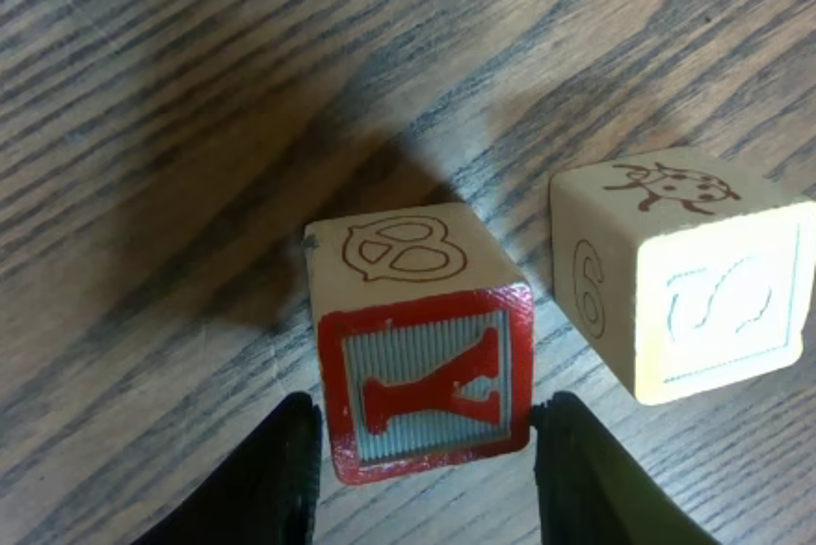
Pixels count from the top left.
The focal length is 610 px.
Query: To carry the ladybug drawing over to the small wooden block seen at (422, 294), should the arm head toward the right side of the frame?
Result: No.
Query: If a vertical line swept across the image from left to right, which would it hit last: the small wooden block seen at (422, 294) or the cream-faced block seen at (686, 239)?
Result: The cream-faced block.
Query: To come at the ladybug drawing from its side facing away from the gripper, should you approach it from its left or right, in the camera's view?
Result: Right.
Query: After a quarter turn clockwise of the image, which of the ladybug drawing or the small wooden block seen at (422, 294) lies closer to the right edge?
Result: The ladybug drawing.
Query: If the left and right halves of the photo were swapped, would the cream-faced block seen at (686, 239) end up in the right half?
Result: No.
